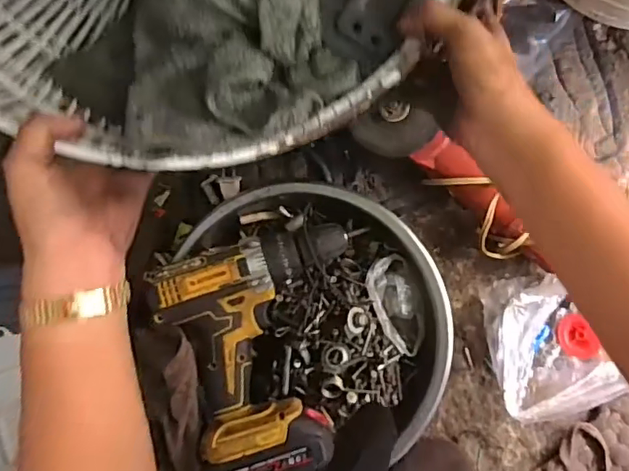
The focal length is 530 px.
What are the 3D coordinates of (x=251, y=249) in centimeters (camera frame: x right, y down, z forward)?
(-5.9, 1.2, 52.5)

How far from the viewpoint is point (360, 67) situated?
0.358 metres

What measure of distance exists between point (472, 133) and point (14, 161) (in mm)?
272

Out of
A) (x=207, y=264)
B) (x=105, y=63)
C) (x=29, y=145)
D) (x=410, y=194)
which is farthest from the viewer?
(x=410, y=194)

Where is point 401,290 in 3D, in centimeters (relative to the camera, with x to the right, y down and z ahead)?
(8.9, 5.5, 53.6)

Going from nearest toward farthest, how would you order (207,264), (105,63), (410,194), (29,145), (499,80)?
(499,80)
(29,145)
(105,63)
(207,264)
(410,194)

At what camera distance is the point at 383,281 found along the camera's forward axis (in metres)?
0.540

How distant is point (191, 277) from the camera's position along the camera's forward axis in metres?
0.522

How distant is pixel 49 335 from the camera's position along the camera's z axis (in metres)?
0.346

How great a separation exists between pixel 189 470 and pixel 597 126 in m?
0.532

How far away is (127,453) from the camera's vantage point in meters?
0.373

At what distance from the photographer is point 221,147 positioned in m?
0.344

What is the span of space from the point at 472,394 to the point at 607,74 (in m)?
0.388

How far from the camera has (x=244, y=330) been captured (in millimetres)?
532

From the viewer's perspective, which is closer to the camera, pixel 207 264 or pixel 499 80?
pixel 499 80

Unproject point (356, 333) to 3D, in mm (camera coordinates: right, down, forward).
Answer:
(42, 92, 514)

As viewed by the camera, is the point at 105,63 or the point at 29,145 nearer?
the point at 29,145

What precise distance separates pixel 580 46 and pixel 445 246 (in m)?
0.272

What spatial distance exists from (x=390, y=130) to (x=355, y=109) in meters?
0.196

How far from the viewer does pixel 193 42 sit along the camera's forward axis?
1.129 ft

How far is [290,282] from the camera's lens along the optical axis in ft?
1.816

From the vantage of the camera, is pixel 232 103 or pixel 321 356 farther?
pixel 321 356

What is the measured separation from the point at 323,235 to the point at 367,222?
0.061 m
